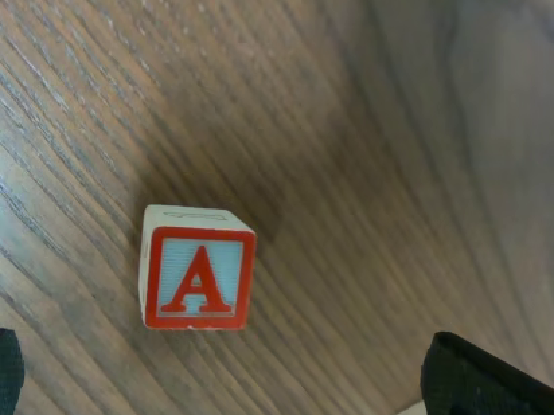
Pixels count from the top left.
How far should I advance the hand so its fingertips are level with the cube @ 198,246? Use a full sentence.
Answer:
For the fingertips to be even with the cube @ 198,246, the arm must advance 3.2 centimetres.
